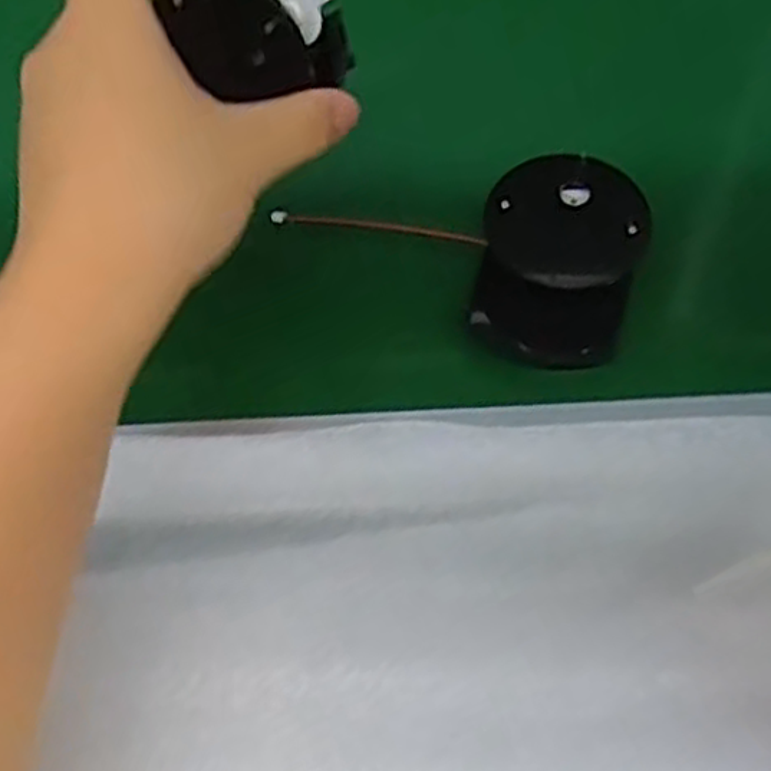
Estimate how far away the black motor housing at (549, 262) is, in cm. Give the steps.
Endpoints: (560, 154), (560, 369)
Physical span ≈ 8.8 cm
Span in pixels = 369 - 154 = 215 px
Focal length ≈ 940 px
Distance from the camera = focal length × physical span / span in pixels = 940 × 8.8 / 215 = 38.5 cm
